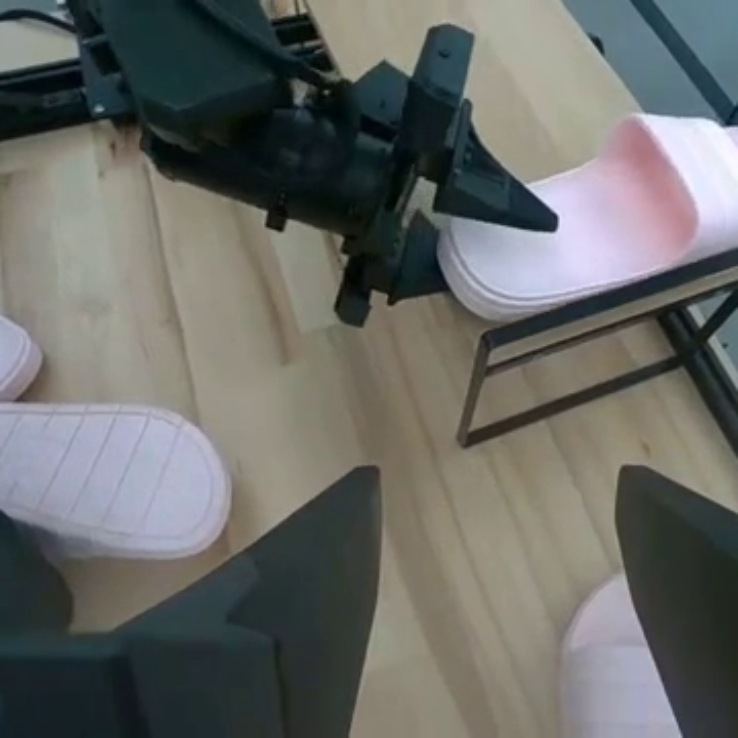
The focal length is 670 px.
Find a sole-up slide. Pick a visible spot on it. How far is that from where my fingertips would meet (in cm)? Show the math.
Where the fingertips would meet: at (510, 486), depth ≈ 10.9 cm
Sole-up slide: at (107, 472), depth ≈ 42.6 cm
Forward = object depth − fingertip depth = 42.6 − 10.9 = 31.7 cm
Right of the fingertips ≈ -22.8 cm
Down from the fingertips ≈ 4.6 cm
Straight-line distance = √(forward² + right² + down²) = √(31.7² + (-22.8)² + 4.6²) = 39.3 cm
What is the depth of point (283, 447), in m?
0.510
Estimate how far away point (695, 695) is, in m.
0.081
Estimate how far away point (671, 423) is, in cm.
53.2
